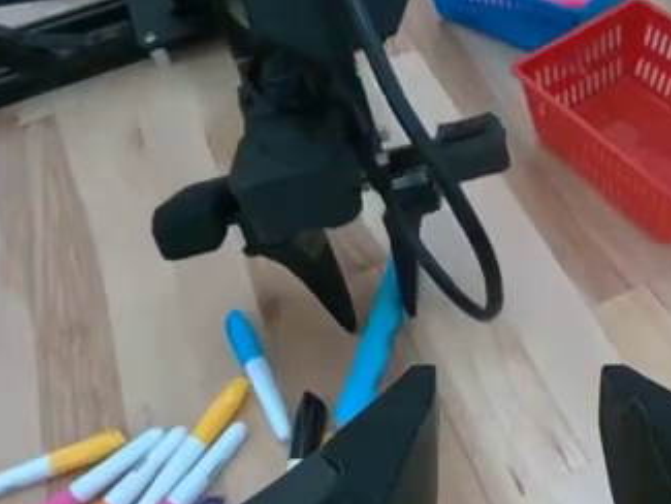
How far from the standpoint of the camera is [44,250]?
488mm

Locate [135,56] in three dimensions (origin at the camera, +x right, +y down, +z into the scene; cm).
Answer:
(-16.1, -16.1, 59.4)

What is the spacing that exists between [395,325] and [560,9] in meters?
0.254

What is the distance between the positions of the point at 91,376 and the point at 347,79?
0.790 ft

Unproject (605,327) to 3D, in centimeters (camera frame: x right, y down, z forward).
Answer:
(15.2, 4.2, 35.6)

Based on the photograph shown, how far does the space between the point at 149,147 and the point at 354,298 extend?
8.51 inches

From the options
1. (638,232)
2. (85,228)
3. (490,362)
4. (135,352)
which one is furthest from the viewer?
(85,228)

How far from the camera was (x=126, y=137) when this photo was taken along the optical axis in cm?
54.0

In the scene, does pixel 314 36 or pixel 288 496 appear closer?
pixel 288 496

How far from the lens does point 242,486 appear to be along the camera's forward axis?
13.95 inches

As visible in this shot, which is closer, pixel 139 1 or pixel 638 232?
pixel 638 232

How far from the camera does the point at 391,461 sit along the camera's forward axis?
0.235 ft

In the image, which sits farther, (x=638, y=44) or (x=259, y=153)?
(x=638, y=44)

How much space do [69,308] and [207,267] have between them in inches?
3.48

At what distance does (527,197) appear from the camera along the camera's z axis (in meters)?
0.422

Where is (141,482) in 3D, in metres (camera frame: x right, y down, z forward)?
(-0.097, 0.118, 0.361)

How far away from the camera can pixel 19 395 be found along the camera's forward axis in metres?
0.421

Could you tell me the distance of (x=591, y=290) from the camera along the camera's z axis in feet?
1.219

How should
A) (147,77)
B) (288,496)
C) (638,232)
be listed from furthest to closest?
(147,77) → (638,232) → (288,496)

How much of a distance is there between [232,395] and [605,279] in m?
0.222

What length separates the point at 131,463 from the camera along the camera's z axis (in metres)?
0.371

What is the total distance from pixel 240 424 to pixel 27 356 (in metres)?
0.152

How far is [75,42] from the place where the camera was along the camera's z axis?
58.7 cm
